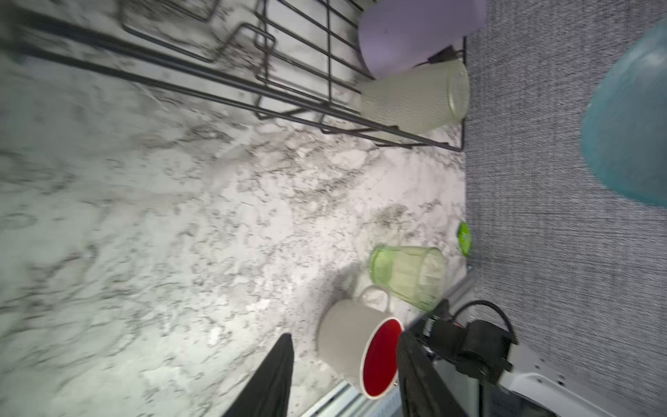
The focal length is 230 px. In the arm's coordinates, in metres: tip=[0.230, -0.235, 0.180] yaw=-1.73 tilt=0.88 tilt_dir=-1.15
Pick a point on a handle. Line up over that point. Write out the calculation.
Handle: at (367, 290)
Going straight down, the gripper lands at: (212, 267)
Gap right in the image: about 0.188 m
Gap up in the image: about -0.060 m
Image right, in the arm's axes = (cos(yaw), sin(yaw)) = (cos(-1.73), sin(-1.73)) = (-0.159, -0.987)
Image up, in the arm's axes = (-sin(yaw), cos(yaw)) = (0.987, -0.159)
Move = gap right * image right + gap up * image up = 0.188 * (-0.159, -0.987) + (-0.060) * (0.987, -0.159) = (-0.089, -0.176) m
Target = tip + move = (0.230, -0.235) + (-0.089, -0.176) = (0.141, -0.411) m
Distance to move = sqrt((-0.089)^2 + (-0.176)^2) = 0.197 m
Lined up before the move (within 0.02 m)? 0.197 >= 0.02, so no
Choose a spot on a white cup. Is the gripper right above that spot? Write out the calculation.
White cup: at (360, 332)
Going straight down, the gripper lands at: (212, 267)
Gap right in the image: about 0.129 m
Gap up in the image: about -0.080 m
Image right, in the arm's axes = (cos(yaw), sin(yaw)) = (cos(-1.73), sin(-1.73)) = (-0.159, -0.987)
Image up, in the arm's axes = (-sin(yaw), cos(yaw)) = (0.987, -0.159)
Move = gap right * image right + gap up * image up = 0.129 * (-0.159, -0.987) + (-0.080) * (0.987, -0.159) = (-0.099, -0.115) m
Target = tip + move = (0.230, -0.235) + (-0.099, -0.115) = (0.131, -0.350) m
Distance to move = sqrt((-0.099)^2 + (-0.115)^2) = 0.152 m
Lined up (within 0.02 m)? 0.152 >= 0.02, so no
